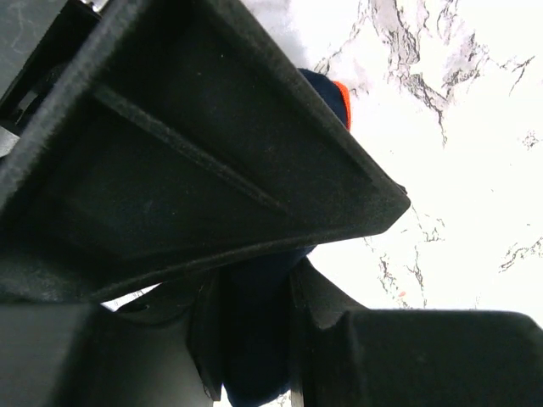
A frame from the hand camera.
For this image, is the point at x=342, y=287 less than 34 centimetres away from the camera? Yes
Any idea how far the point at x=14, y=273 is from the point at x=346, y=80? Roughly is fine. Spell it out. Seventeen centimetres
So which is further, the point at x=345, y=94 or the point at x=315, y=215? The point at x=345, y=94
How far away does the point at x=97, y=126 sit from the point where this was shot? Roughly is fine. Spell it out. Six centimetres
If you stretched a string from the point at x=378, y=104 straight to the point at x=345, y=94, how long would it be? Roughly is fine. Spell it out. Two centimetres
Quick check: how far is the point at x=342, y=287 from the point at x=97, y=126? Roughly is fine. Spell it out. Twenty-one centimetres
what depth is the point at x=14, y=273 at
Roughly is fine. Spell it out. Six centimetres
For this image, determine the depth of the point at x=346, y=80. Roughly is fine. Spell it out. Nineteen centimetres
